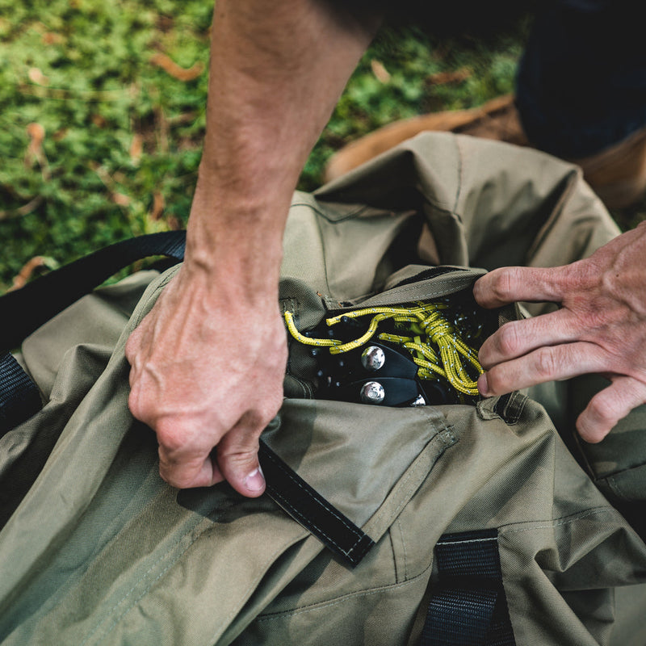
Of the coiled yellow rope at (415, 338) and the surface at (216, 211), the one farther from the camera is the coiled yellow rope at (415, 338).
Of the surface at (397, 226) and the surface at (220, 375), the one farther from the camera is the surface at (397, 226).
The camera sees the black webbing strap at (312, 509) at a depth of 0.405 m.
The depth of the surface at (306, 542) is 0.404 m.
